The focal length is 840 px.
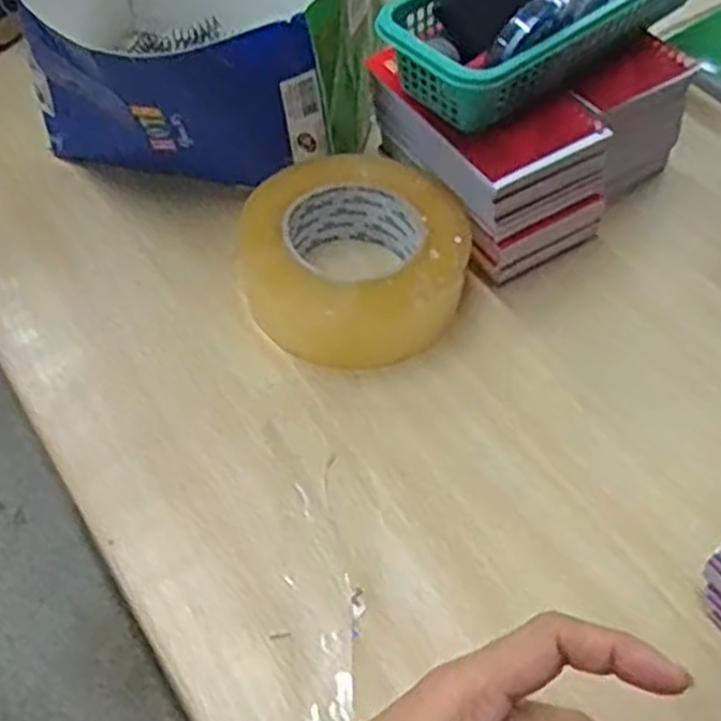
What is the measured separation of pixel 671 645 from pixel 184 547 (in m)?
0.237

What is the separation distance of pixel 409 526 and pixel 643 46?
334mm

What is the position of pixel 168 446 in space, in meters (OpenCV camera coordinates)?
(-0.107, 0.048, 0.465)

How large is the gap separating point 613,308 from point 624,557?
0.533ft

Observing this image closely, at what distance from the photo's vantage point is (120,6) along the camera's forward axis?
2.175 ft

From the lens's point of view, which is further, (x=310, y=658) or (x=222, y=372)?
(x=222, y=372)

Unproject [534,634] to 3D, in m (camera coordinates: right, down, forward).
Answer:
(0.059, 0.093, 0.293)

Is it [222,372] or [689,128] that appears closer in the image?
[222,372]

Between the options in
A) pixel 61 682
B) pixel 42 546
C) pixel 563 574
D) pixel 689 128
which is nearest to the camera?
pixel 563 574

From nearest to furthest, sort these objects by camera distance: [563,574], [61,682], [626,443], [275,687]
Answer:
[275,687] → [563,574] → [626,443] → [61,682]

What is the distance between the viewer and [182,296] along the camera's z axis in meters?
0.528

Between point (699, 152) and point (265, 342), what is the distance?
346 mm

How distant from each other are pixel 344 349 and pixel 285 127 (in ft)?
0.490

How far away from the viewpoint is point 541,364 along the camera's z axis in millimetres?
499

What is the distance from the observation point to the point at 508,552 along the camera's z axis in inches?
17.08

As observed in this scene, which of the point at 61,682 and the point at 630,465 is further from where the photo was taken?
the point at 61,682

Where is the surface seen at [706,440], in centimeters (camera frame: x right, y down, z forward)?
(19.0, 4.3, 47.5)

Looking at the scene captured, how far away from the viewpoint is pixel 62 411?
0.472m

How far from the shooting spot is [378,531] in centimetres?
43.6

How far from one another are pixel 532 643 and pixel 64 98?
0.459 m

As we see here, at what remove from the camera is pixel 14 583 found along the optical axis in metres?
1.391

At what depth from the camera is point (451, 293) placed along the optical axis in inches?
19.07

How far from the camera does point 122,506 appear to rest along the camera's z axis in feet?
1.444
